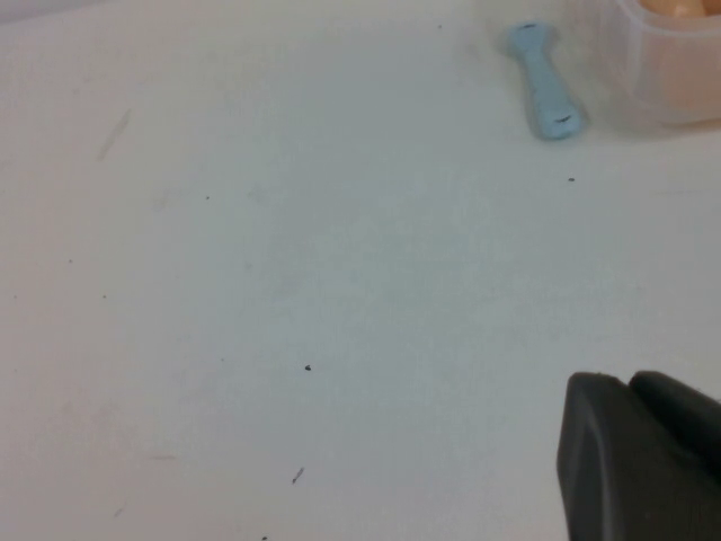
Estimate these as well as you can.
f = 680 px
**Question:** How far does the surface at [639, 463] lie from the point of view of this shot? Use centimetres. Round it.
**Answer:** 9 cm

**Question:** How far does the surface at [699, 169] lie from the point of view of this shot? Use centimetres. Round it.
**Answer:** 36 cm

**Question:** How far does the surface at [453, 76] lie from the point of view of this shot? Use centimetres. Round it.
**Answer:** 46 cm

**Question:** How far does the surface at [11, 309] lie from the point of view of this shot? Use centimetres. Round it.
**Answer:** 40 cm

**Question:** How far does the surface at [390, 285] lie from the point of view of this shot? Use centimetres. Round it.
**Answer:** 35 cm

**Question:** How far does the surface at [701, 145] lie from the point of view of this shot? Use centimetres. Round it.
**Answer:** 37 cm

